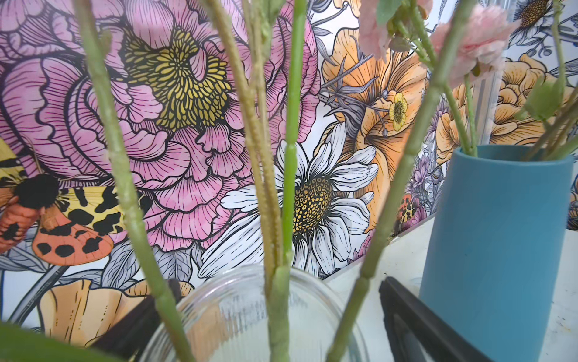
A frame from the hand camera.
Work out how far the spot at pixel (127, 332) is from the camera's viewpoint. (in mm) 65 mm.
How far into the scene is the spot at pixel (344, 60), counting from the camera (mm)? 306 mm.
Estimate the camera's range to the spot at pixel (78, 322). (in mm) 197 mm.
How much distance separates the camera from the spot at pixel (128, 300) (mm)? 216 mm.
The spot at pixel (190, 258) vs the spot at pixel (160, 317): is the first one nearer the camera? No.
